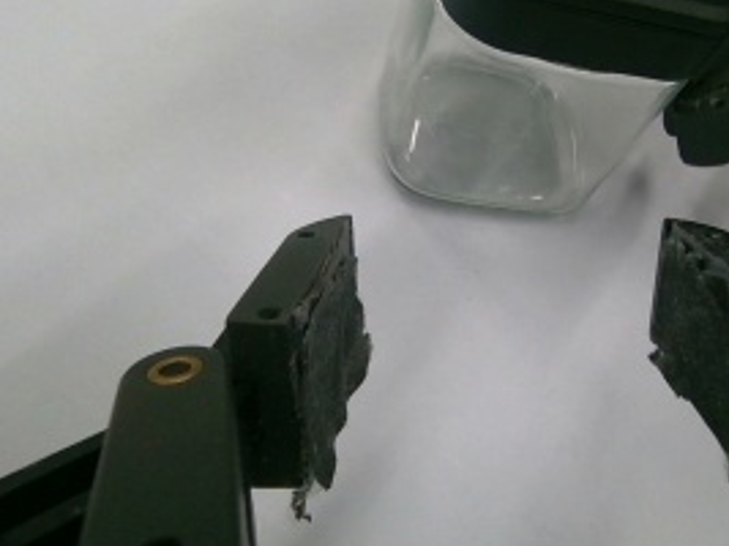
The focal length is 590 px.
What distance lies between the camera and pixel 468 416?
158 mm

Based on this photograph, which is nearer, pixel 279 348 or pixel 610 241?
pixel 279 348

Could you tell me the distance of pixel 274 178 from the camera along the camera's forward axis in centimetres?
18.4

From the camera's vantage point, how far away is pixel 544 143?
0.582 ft

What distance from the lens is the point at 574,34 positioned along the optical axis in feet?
0.425

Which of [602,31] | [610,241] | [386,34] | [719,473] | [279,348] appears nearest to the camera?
[279,348]

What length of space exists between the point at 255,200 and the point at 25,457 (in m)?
0.083

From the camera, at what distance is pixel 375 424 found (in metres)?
0.153

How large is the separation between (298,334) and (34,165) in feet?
0.441

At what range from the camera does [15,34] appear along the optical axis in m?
0.194

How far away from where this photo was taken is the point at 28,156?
175 mm

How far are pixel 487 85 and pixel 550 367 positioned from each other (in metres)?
0.084

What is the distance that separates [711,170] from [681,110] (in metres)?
0.072

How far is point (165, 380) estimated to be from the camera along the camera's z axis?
7.0cm

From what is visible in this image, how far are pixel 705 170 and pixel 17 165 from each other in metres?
0.235

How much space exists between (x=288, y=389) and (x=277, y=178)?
0.120 meters

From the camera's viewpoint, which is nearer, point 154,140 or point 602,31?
point 602,31

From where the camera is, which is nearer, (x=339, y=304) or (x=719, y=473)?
(x=339, y=304)

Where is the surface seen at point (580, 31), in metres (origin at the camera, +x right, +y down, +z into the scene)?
(0.049, -0.056, 0.129)

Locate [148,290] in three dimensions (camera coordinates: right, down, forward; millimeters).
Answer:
(-55, 4, 161)

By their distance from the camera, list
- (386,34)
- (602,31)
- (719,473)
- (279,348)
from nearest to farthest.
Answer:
1. (279,348)
2. (602,31)
3. (719,473)
4. (386,34)

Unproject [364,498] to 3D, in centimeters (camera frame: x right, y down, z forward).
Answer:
(0.0, 5.4, 14.5)

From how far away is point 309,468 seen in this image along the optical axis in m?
0.077
